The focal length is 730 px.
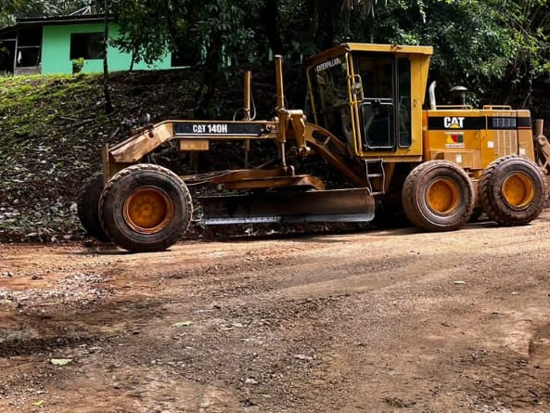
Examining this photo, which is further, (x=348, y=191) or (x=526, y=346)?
(x=348, y=191)

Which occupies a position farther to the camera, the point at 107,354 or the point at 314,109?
the point at 314,109

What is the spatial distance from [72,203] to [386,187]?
17.8 ft

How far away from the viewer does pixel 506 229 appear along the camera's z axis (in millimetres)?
10552

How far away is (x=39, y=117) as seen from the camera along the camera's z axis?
60.5 ft

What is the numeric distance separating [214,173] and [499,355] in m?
6.23

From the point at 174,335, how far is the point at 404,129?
676 cm

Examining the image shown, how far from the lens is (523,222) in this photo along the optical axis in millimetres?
11025

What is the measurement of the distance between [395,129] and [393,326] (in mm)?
6071

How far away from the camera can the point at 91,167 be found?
1469cm

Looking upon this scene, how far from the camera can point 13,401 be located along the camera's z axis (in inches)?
162

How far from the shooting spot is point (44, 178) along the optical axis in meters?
14.2

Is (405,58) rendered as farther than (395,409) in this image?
Yes

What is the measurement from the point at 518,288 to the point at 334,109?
552cm

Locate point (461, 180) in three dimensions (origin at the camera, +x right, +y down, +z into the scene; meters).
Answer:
(2.87, -0.40, 11.04)

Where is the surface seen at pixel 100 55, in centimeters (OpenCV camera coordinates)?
(-670, -588, 2920)

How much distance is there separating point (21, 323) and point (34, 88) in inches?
680

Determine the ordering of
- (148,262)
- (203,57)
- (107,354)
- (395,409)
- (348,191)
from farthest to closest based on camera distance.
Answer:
1. (203,57)
2. (348,191)
3. (148,262)
4. (107,354)
5. (395,409)

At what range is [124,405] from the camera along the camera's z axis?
4009mm

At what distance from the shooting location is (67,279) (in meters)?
7.32

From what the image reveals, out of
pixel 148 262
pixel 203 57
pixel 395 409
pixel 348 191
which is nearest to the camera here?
pixel 395 409

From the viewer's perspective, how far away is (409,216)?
10.8 meters

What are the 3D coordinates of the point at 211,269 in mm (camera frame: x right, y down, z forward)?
(-647, 650, 7714)
